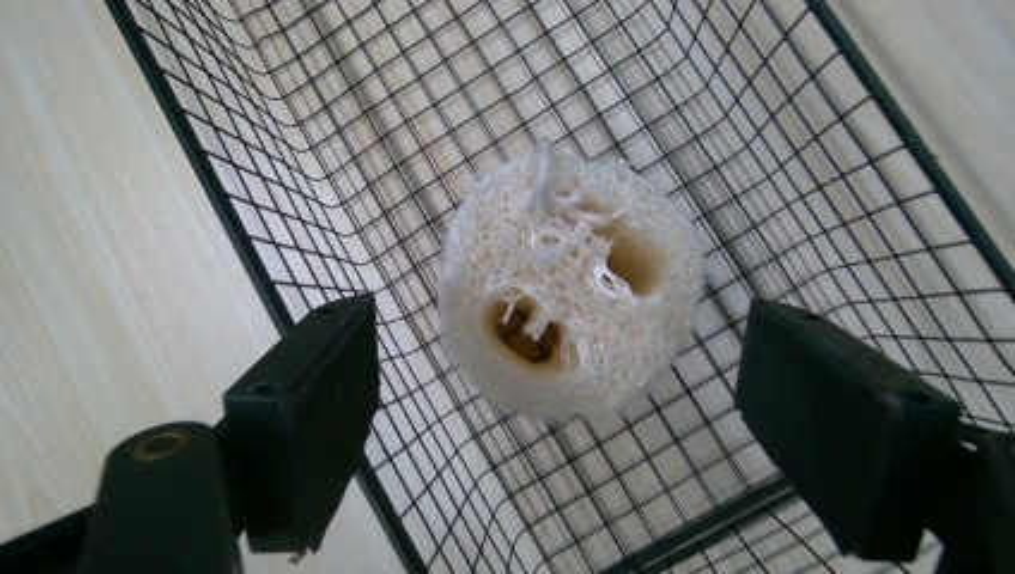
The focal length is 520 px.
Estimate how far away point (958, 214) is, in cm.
11.4
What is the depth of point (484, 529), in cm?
19.6
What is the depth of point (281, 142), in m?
0.21
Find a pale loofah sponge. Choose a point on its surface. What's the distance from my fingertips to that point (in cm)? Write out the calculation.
Where the fingertips would meet: pixel (547, 317), depth ≈ 11.2 cm
Pale loofah sponge: pixel (573, 273), depth ≈ 11.5 cm
Forward = object depth − fingertip depth = 11.5 − 11.2 = 0.3 cm
Right of the fingertips ≈ 0.6 cm
Down from the fingertips ≈ -0.9 cm
Total distance = √(forward² + right² + down²) = √(0.3² + 0.6² + (-0.9)²) = 1.1 cm
